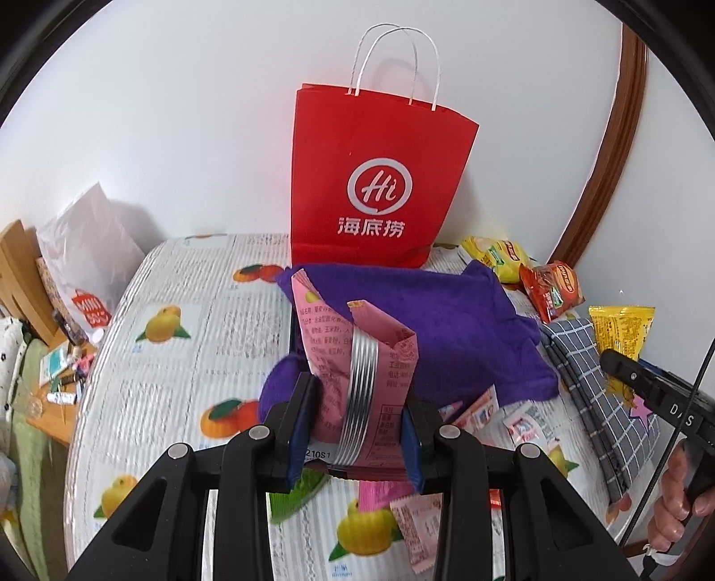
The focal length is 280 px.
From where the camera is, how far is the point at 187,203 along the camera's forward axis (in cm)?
40.4

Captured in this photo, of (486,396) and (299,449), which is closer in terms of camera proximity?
(299,449)

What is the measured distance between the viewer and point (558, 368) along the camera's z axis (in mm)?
337

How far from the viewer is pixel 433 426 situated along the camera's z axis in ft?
0.264

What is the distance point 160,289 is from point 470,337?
0.470 metres

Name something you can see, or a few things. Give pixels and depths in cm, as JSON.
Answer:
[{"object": "purple cloth", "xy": [447, 322], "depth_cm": 37.7}, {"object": "pink snack packet", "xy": [358, 376], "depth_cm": 9.1}, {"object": "fruit-print table", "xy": [179, 340], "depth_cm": 29.5}, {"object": "red paper bag", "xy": [376, 179], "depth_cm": 31.4}]

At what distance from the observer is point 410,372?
9.5 cm

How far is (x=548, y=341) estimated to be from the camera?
0.367 meters

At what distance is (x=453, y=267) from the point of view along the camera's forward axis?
1.618 feet

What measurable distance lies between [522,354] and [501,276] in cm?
17.6

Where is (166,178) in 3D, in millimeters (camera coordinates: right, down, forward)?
(-326, -233, 358)

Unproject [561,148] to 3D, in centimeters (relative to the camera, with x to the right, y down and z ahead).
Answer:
(45.2, -35.2, 38.2)

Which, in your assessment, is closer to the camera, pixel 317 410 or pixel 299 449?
pixel 299 449

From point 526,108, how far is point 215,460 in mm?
618

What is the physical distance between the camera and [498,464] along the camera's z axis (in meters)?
0.064

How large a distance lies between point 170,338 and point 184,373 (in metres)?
0.062

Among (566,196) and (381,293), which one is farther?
(566,196)

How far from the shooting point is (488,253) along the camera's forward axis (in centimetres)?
45.3
